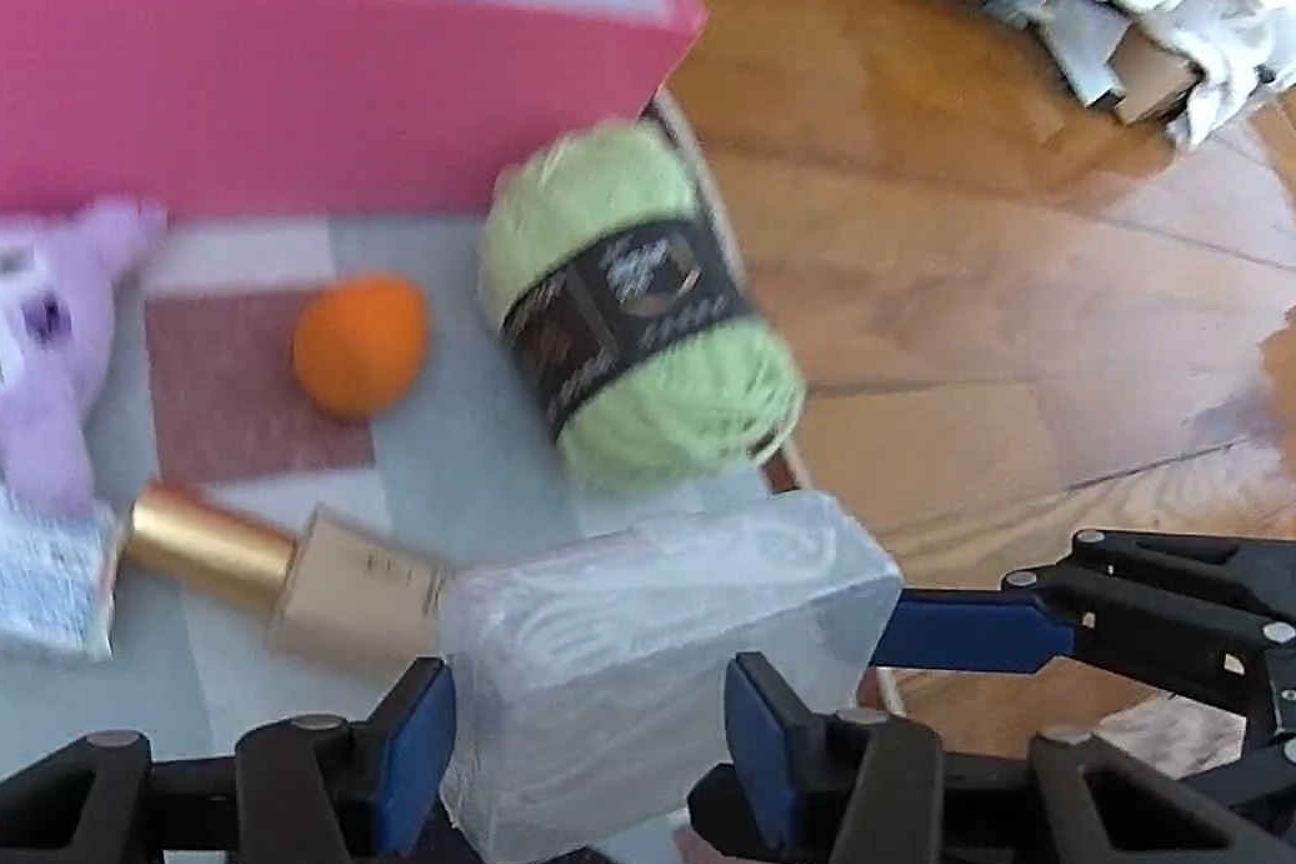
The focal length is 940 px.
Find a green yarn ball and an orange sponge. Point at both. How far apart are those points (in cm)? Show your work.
Green yarn ball: pixel (717, 398), depth ≈ 27.6 cm
Orange sponge: pixel (364, 335), depth ≈ 26.9 cm
Difference across the image ≈ 10.6 cm
Depth difference = 27.6 - 26.9 = 0.7 cm
Distance = √(difference across the image² + depth difference²) = √(10.6² + 0.7²) = 10.6 cm
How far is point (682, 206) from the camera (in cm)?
29.5
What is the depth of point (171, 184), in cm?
26.7
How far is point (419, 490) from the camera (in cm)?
29.7
